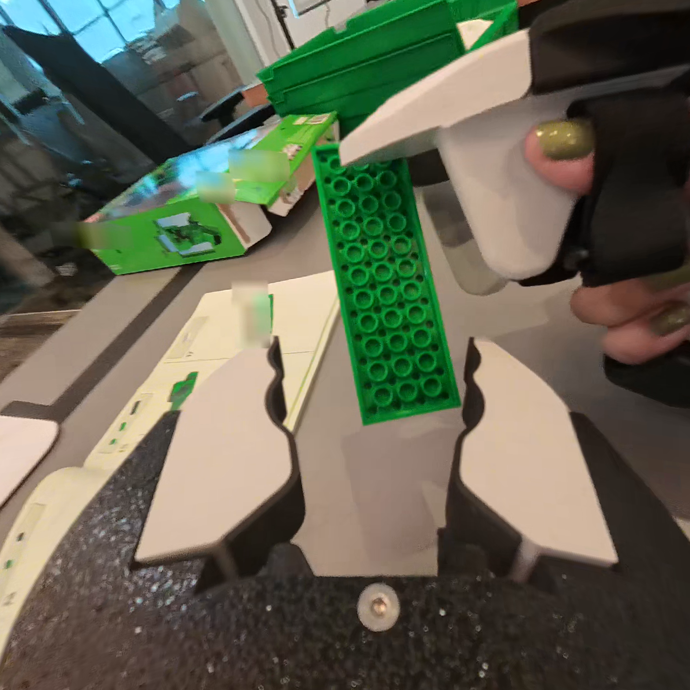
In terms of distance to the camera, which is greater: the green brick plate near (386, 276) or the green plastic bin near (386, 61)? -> The green plastic bin
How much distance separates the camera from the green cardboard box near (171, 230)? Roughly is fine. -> 45 cm
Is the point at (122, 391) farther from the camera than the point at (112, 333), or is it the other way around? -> The point at (112, 333)
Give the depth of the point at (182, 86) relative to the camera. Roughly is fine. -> 362 cm
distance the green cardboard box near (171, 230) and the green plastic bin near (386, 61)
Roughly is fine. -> 32 cm
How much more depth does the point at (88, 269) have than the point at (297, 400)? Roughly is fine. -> 257 cm
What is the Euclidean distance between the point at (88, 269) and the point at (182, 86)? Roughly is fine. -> 208 cm
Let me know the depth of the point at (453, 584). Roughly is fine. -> 5 cm
